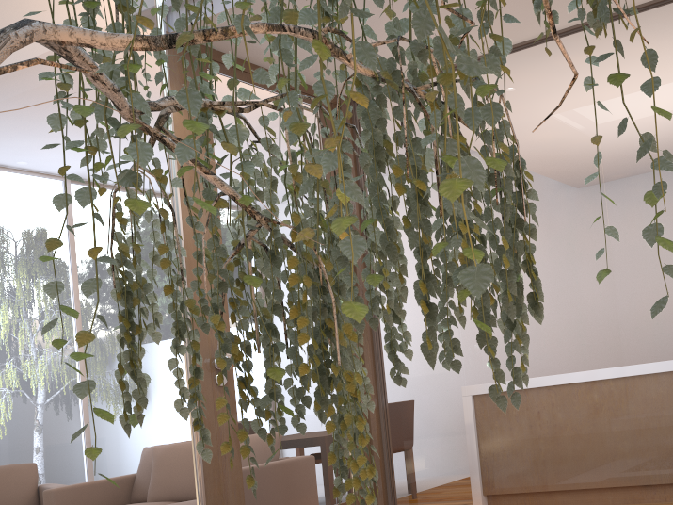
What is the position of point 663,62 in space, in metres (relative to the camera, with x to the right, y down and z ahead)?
(1.48, -0.93, 3.63)

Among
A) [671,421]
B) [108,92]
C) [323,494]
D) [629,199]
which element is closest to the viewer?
[108,92]

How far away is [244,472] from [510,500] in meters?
1.29

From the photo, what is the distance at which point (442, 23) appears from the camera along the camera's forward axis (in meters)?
3.97

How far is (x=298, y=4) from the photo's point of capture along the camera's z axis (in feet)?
12.5

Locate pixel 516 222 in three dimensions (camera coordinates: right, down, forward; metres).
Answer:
(0.26, -0.05, 1.20)

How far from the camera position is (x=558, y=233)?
155 inches

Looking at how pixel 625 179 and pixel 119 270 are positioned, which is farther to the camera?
pixel 625 179

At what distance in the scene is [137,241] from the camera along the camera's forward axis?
3787 millimetres

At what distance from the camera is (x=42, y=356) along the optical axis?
3403mm

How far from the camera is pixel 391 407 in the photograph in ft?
14.9

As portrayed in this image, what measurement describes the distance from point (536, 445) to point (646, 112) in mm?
1746

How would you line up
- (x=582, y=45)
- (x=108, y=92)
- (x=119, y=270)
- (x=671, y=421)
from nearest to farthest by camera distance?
(x=108, y=92)
(x=119, y=270)
(x=671, y=421)
(x=582, y=45)

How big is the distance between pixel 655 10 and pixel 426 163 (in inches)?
112

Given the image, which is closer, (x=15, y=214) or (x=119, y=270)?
(x=119, y=270)

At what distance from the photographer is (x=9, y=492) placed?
3.22 meters

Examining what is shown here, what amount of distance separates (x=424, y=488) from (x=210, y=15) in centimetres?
253

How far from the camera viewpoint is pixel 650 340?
354 centimetres

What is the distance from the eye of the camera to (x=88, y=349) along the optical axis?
139 inches

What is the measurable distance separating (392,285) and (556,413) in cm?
251

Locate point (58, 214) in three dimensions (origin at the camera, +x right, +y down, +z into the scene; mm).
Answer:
(-998, -125, 3572)

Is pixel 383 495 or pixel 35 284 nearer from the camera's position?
pixel 35 284

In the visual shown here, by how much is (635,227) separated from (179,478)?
2.29 m
